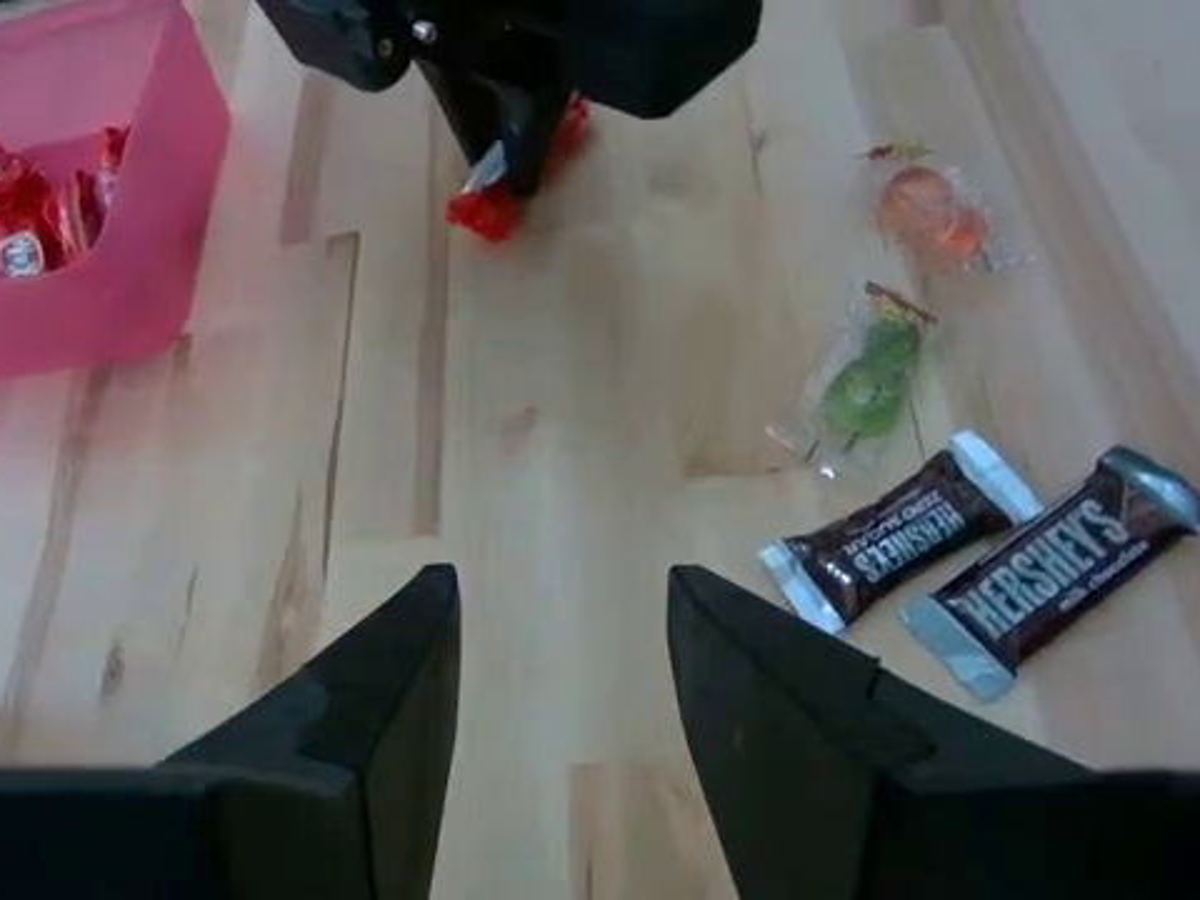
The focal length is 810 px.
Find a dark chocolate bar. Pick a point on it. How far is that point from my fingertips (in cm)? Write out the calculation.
Where the fingertips would meet: at (567, 599), depth ≈ 11.0 cm
Dark chocolate bar: at (1043, 578), depth ≈ 23.1 cm
Ahead = object depth - fingertip depth = 23.1 - 11.0 = 12.1 cm
Right of the fingertips ≈ 14.9 cm
Down from the fingertips ≈ 1.6 cm
Straight-line distance = √(ahead² + right² + down²) = √(12.1² + 14.9² + 1.6²) = 19.3 cm
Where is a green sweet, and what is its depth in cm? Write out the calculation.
Position in the image: (866, 398)
Edges: (848, 433), (904, 321)
Apparent size = √((904 - 848)² + (433 - 321)²) = 125 px
Real size ≈ 4.4 cm
Distance = focal length · real size / apparent size = 810 · 4.4 / 125 = 28.5 cm
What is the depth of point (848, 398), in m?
0.278
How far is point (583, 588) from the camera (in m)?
0.272
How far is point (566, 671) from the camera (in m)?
0.261
